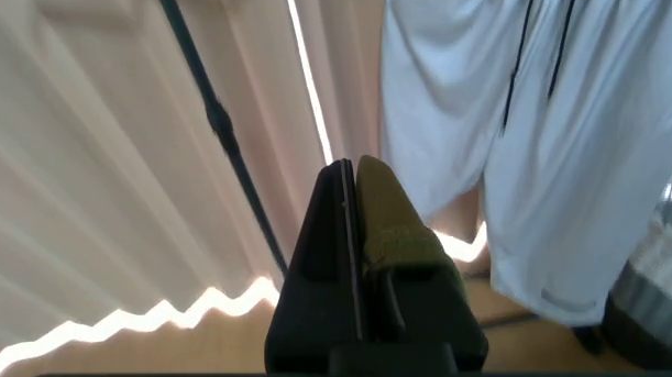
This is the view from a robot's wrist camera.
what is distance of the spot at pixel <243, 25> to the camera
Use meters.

0.667

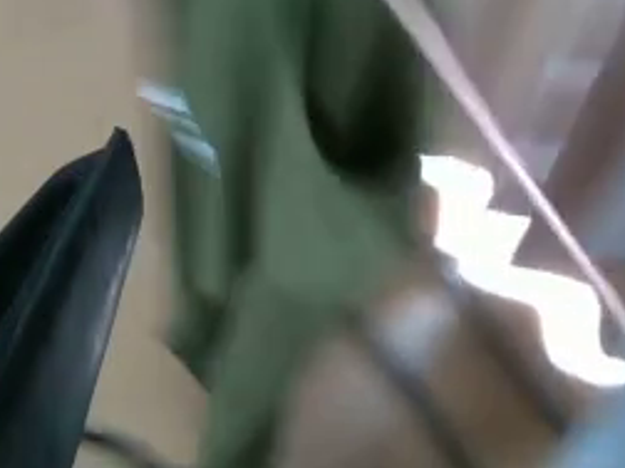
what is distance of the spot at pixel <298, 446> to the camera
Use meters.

1.088

